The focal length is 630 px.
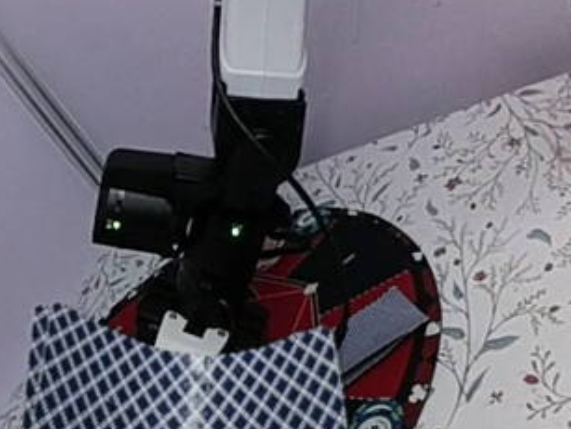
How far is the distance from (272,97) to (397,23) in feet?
1.309

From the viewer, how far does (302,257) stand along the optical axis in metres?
0.640

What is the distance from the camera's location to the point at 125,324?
0.729 meters

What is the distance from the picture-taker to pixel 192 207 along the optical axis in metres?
0.437

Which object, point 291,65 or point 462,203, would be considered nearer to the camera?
point 291,65

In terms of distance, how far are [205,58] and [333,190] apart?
261 millimetres

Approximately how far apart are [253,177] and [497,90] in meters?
0.469

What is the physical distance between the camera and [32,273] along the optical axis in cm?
82.3

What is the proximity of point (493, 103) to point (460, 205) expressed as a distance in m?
0.176

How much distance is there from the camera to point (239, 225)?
17.30 inches

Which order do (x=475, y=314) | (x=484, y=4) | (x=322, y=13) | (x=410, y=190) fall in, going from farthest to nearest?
(x=322, y=13)
(x=484, y=4)
(x=410, y=190)
(x=475, y=314)

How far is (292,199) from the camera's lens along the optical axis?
29.80 inches

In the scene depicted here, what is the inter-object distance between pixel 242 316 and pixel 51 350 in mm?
401

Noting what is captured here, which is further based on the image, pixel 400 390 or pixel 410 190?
pixel 410 190

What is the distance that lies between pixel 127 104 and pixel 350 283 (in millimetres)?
492

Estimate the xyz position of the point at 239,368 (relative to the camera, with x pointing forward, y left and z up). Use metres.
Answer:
(0.115, 0.008, -0.029)

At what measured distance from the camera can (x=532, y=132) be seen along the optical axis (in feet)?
1.968

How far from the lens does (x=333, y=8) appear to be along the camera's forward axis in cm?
74.6

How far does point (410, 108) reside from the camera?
804 mm

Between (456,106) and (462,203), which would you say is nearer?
(462,203)

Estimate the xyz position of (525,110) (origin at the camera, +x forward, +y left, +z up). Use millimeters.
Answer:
(638, -256, 111)

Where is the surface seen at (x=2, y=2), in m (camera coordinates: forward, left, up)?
(0.826, 0.402, 0.316)

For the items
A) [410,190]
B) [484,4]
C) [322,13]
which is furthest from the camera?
[322,13]
